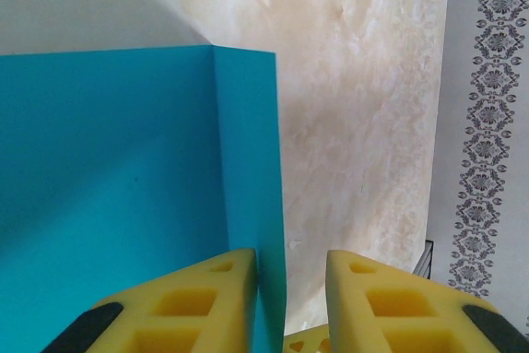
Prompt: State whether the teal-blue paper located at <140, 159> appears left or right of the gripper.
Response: Hmm, left.

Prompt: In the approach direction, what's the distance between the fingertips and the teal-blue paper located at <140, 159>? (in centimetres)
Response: The teal-blue paper located at <140, 159> is 3.9 cm ahead.

